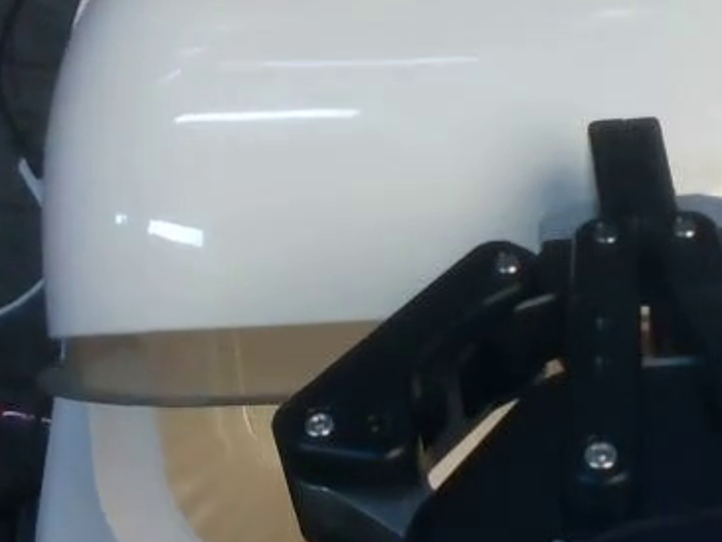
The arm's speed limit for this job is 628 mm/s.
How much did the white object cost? Can't tell from the photo.
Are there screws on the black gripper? Yes, several silver screws are visible on it.
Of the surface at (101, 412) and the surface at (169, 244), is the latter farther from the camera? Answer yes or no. no
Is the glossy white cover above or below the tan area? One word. Above
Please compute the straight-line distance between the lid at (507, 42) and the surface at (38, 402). 1208 millimeters
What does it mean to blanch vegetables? Boil briefly, then cool in ice water.
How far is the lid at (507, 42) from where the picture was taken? 280 millimeters
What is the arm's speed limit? 628 mm/s
